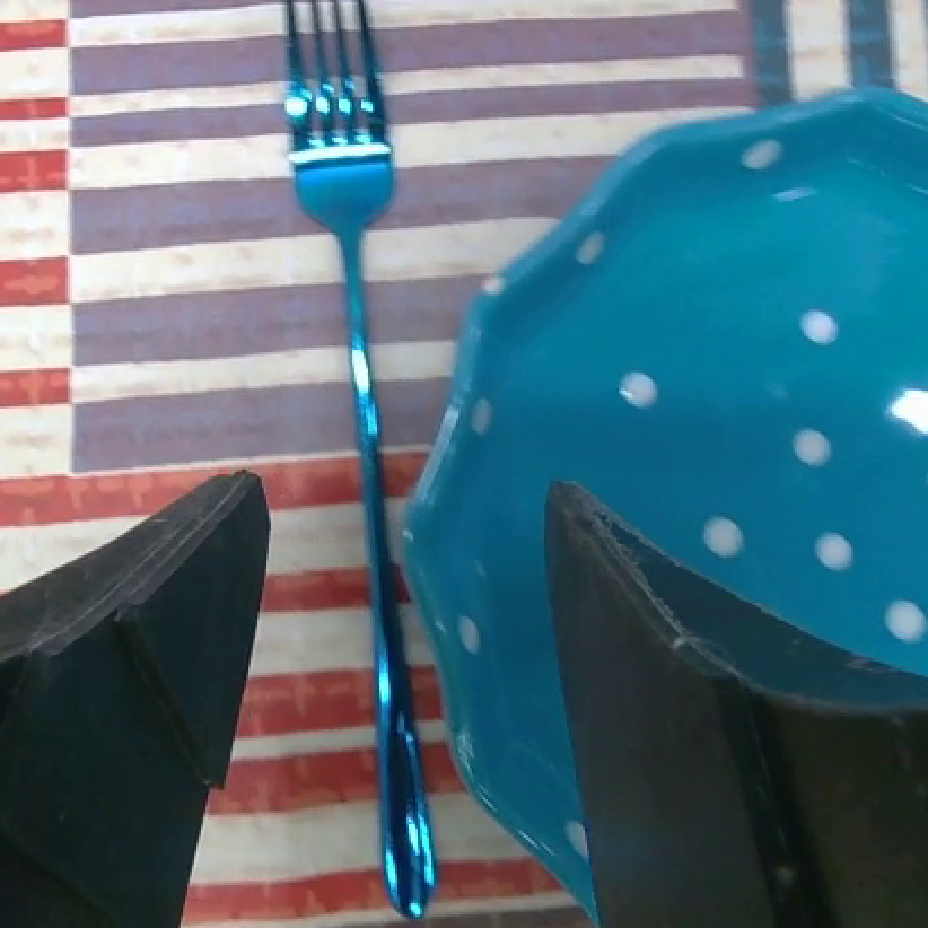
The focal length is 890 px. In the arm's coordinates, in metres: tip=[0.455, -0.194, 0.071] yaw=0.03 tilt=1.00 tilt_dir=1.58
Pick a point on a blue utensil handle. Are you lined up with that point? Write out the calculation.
Blue utensil handle: pixel (407, 859)
Going straight down, the gripper lands at: (395, 491)
Offset right in the image ≈ 0.004 m
Offset up in the image ≈ -0.083 m
Image right, in the arm's axes = (cos(yaw), sin(yaw)) = (cos(0.03), sin(0.03)) = (1.000, 0.030)
Image up, in the arm's axes = (-sin(yaw), cos(yaw)) = (-0.030, 1.000)
Move = offset right × image right + offset up × image up = 0.004 × (1.000, 0.030) + (-0.083) × (-0.030, 1.000) = (0.006, -0.083) m
Goal = tip + move = (0.455, -0.194) + (0.006, -0.083) = (0.461, -0.277) m
Length of the move = √(0.006² + (-0.083)²) = 0.083 m
Lined up (within 0.02 m)? 0.083 ≥ 0.02, so no
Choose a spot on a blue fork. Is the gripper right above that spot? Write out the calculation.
Blue fork: pixel (344, 170)
Going straight down, the gripper lands at: (395, 491)
Offset right in the image ≈ -0.013 m
Offset up in the image ≈ 0.075 m
Image right, in the arm's axes = (cos(yaw), sin(yaw)) = (cos(0.03), sin(0.03)) = (1.000, 0.030)
Image up, in the arm's axes = (-sin(yaw), cos(yaw)) = (-0.030, 1.000)
Move = offset right × image right + offset up × image up = -0.013 × (1.000, 0.030) + 0.075 × (-0.030, 1.000) = (-0.015, 0.075) m
Goal = tip + move = (0.455, -0.194) + (-0.015, 0.075) = (0.440, -0.119) m
Length of the move = √((-0.015)² + 0.075²) = 0.076 m
Lined up (within 0.02 m)? 0.076 ≥ 0.02, so no
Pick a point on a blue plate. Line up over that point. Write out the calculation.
Blue plate: pixel (825, 335)
Going straight down, the gripper lands at: (395, 491)
Offset right in the image ≈ 0.098 m
Offset up in the image ≈ 0.036 m
Image right, in the arm's axes = (cos(yaw), sin(yaw)) = (cos(0.03), sin(0.03)) = (1.000, 0.030)
Image up, in the arm's axes = (-sin(yaw), cos(yaw)) = (-0.030, 1.000)
Move = offset right × image right + offset up × image up = 0.098 × (1.000, 0.030) + 0.036 × (-0.030, 1.000) = (0.097, 0.039) m
Goal = tip + move = (0.455, -0.194) + (0.097, 0.039) = (0.552, -0.155) m
Length of the move = √(0.097² + 0.039²) = 0.105 m
Lined up before the move (within 0.02 m)? 0.105 ≥ 0.02, so no
